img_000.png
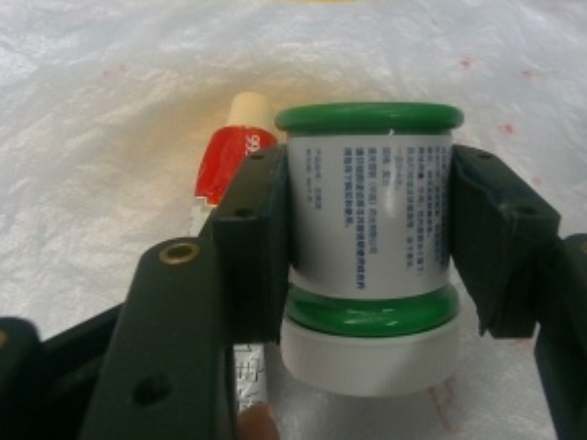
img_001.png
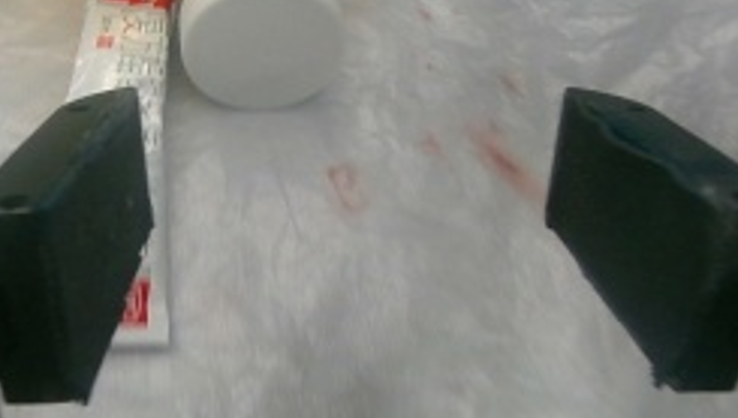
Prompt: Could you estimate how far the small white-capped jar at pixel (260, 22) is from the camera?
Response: 14.9 cm.

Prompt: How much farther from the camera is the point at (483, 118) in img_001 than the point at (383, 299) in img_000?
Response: 9.8 cm.

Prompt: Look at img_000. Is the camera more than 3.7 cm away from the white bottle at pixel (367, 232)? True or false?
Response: True.

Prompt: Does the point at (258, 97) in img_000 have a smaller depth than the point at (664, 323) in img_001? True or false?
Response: False.

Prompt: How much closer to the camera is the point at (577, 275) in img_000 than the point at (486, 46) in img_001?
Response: 14.2 cm.

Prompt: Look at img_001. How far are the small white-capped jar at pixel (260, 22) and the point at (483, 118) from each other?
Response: 7.0 cm.

